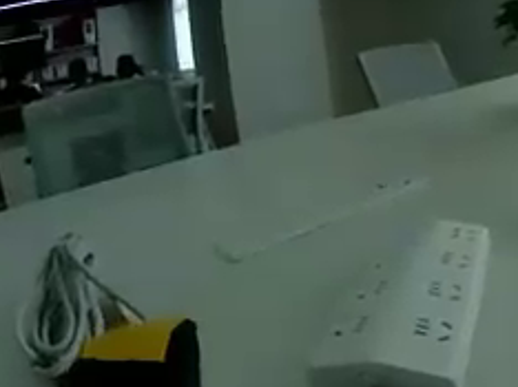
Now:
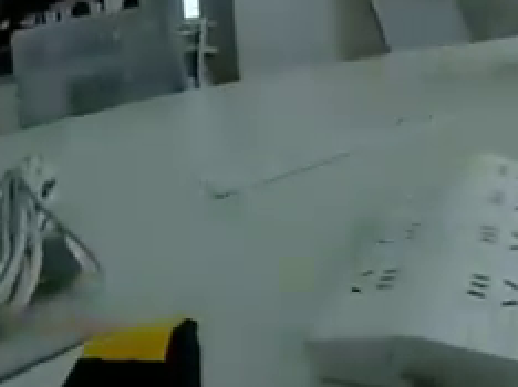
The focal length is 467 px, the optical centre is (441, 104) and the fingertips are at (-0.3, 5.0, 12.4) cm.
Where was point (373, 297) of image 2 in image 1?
[349, 338]
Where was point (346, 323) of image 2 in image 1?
[327, 356]
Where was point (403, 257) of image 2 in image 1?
[371, 307]
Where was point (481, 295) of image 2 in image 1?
[423, 333]
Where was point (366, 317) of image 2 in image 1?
[341, 351]
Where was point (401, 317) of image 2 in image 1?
[367, 350]
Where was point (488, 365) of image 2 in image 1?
[426, 381]
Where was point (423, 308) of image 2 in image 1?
[382, 344]
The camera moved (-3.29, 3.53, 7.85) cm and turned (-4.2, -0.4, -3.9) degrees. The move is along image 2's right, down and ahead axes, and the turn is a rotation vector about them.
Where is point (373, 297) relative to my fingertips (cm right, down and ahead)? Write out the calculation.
Same point in image 1: (349, 338)
Lens distortion: too large to triangulate
Estimated depth ≈ 17.6 cm
Right of the camera ≈ -2.7 cm
Down from the camera ≈ 7.8 cm
Offset = (right, down, depth) - fingertips = (-2.7, 7.8, 17.6) - (-0.3, 5.0, 12.4) = (-2.4, 2.8, 5.2) cm
Between the fingers? no
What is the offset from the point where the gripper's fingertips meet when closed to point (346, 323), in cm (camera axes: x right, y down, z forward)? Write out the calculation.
Same point in image 1: (327, 356)
Lens distortion: too large to triangulate
Estimated depth ≈ 16.2 cm
Right of the camera ≈ -3.6 cm
Down from the camera ≈ 8.4 cm
Offset = (right, down, depth) - fingertips = (-3.6, 8.4, 16.2) - (-0.3, 5.0, 12.4) = (-3.3, 3.4, 3.8) cm
Between the fingers? no
